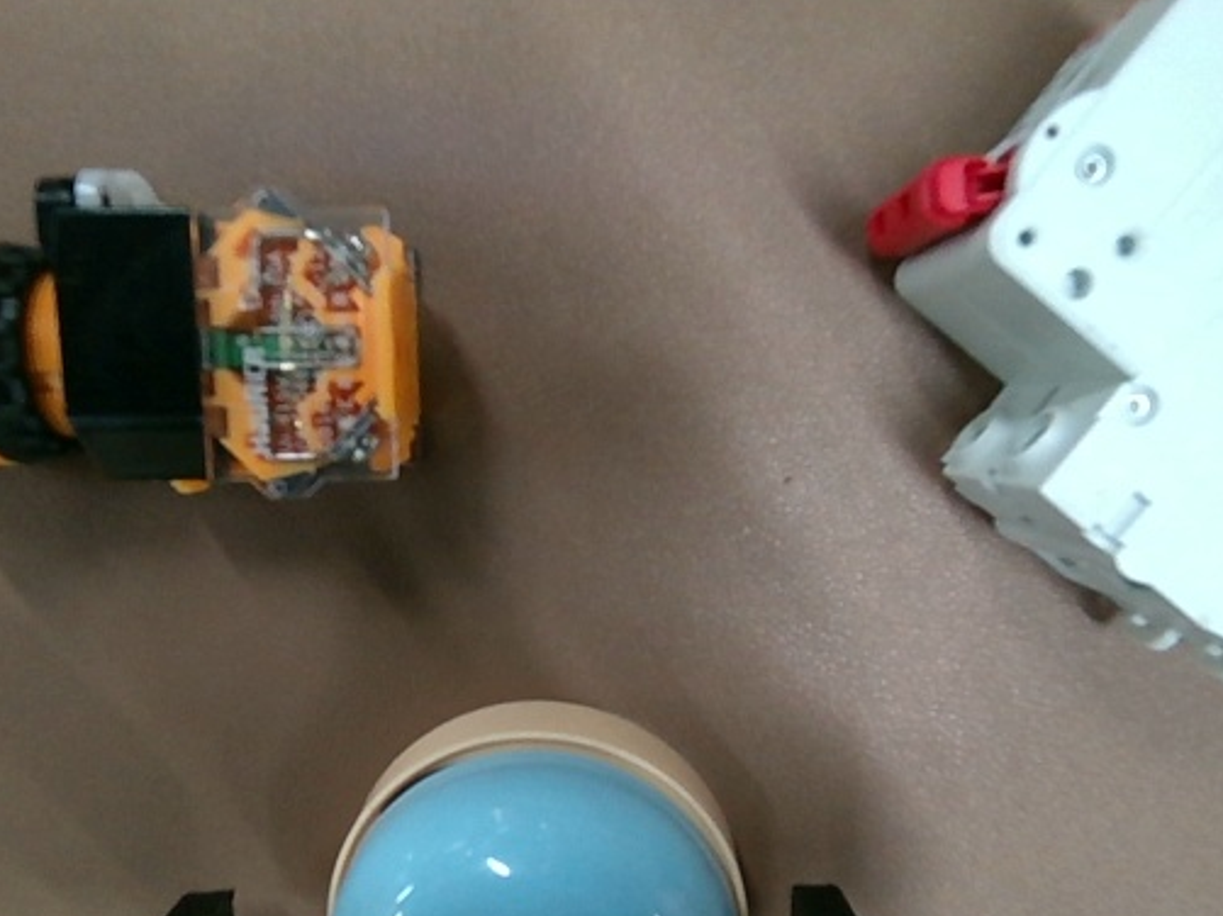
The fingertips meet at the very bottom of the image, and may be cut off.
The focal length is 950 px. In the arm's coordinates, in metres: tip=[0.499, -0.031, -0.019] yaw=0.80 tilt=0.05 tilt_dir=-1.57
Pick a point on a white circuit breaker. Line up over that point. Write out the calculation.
White circuit breaker: at (1151, 278)
Going straight down, the gripper lands at: (513, 904)
Offset right in the image ≈ 0.076 m
Offset up in the image ≈ 0.099 m
Image right, in the arm's axes = (cos(yaw), sin(yaw)) = (cos(0.80), sin(0.80)) = (0.697, 0.717)
Image up, in the arm's axes = (-sin(yaw), cos(yaw)) = (-0.717, 0.697)
Move = offset right × image right + offset up × image up = 0.076 × (0.697, 0.717) + 0.099 × (-0.717, 0.697) = (-0.018, 0.123) m
Goal = tip + move = (0.499, -0.031) + (-0.018, 0.123) = (0.481, 0.092) m
Length of the move = √((-0.018)² + 0.123²) = 0.124 m
Lined up already (within 0.02 m)? 0.124 ≥ 0.02, so no
